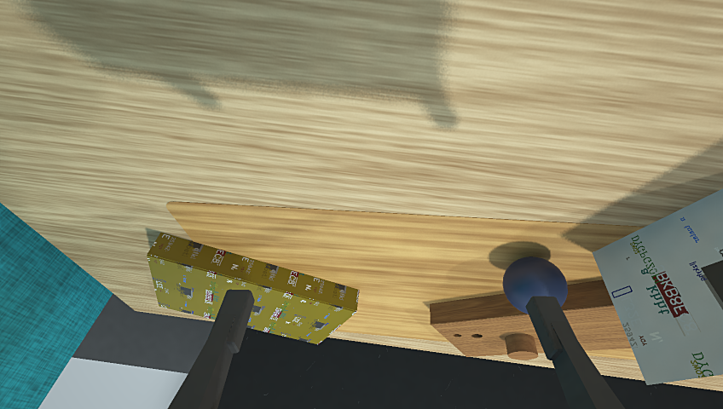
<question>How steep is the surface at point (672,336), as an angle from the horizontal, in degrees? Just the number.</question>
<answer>90</answer>
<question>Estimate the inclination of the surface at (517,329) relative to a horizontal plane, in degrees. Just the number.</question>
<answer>1</answer>
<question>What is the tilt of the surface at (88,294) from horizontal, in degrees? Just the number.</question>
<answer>90</answer>
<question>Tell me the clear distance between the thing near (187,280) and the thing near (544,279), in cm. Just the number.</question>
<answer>13</answer>
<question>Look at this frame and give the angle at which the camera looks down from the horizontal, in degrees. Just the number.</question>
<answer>40</answer>
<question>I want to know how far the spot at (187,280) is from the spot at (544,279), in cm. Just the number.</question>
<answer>28</answer>
